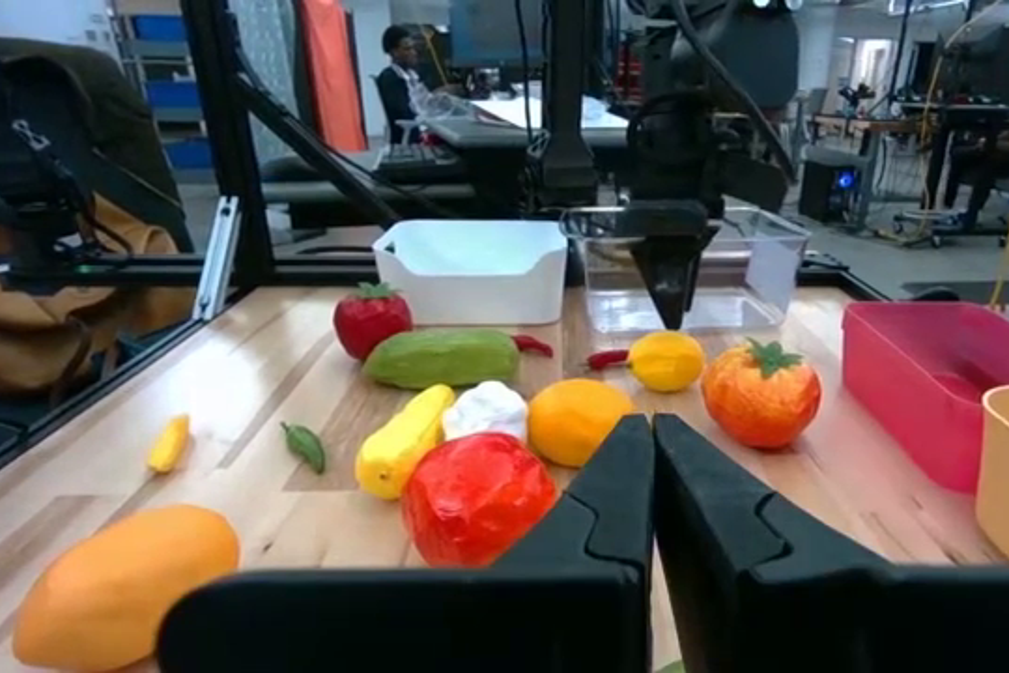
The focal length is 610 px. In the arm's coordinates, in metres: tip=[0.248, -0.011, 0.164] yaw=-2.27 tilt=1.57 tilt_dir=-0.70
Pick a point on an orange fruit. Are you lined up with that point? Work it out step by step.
Orange fruit: at (578, 408)
Spot straight below the gripper: below the picture
Error right in the picture ≈ -0.017 m
Error up in the picture ≈ 0.248 m
Picture right, in the arm's axes = (cos(yaw), sin(yaw)) = (cos(-2.27), sin(-2.27)) = (-0.644, -0.765)
Picture up, in the arm's axes = (-sin(yaw), cos(yaw)) = (0.765, -0.644)
Move = error right · picture right + error up · picture up = -0.017 · (-0.644, -0.765) + 0.248 · (0.765, -0.644) = (0.201, -0.147) m
Target = tip + move = (0.248, -0.011) + (0.201, -0.147) = (0.449, -0.158) m
Length of the move = √(0.201² + (-0.147)²) = 0.249 m
Lined up (within 0.02 m)? 0.249 ≥ 0.02, so no
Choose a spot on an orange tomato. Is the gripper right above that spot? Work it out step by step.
Orange tomato: at (761, 386)
Spot straight below the gripper: below the picture
Error right in the picture ≈ 0.104 m
Error up in the picture ≈ 0.270 m
Picture right, in the arm's axes = (cos(yaw), sin(yaw)) = (cos(-2.27), sin(-2.27)) = (-0.644, -0.765)
Picture up, in the arm's axes = (-sin(yaw), cos(yaw)) = (0.765, -0.644)
Move = error right · picture right + error up · picture up = 0.104 · (-0.644, -0.765) + 0.270 · (0.765, -0.644) = (0.140, -0.253) m
Target = tip + move = (0.248, -0.011) + (0.140, -0.253) = (0.388, -0.264) m
Length of the move = √(0.140² + (-0.253)²) = 0.289 m
Lined up (within 0.02 m)? 0.289 ≥ 0.02, so no
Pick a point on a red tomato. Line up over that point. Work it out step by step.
Red tomato: at (370, 318)
Spot straight below the gripper: below the picture
Error right in the picture ≈ -0.195 m
Error up in the picture ≈ 0.384 m
Picture right, in the arm's axes = (cos(yaw), sin(yaw)) = (cos(-2.27), sin(-2.27)) = (-0.644, -0.765)
Picture up, in the arm's axes = (-sin(yaw), cos(yaw)) = (0.765, -0.644)
Move = error right · picture right + error up · picture up = -0.195 · (-0.644, -0.765) + 0.384 · (0.765, -0.644) = (0.419, -0.098) m
Target = tip + move = (0.248, -0.011) + (0.419, -0.098) = (0.667, -0.109) m
Length of the move = √(0.419² + (-0.098)²) = 0.430 m
Already lined up (within 0.02 m)? 0.430 ≥ 0.02, so no
